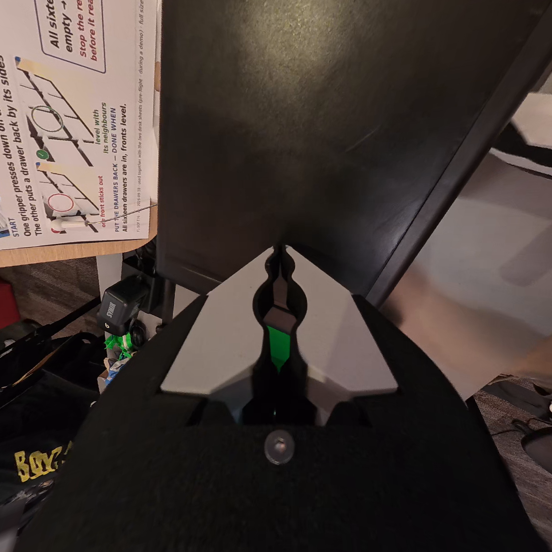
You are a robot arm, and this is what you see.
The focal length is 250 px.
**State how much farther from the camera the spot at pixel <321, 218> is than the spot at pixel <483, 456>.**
About 0.086 m

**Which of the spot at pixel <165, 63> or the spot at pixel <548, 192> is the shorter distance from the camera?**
The spot at pixel <165, 63>

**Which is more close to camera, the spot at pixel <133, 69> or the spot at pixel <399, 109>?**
The spot at pixel <399, 109>

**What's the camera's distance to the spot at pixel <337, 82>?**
About 0.107 m

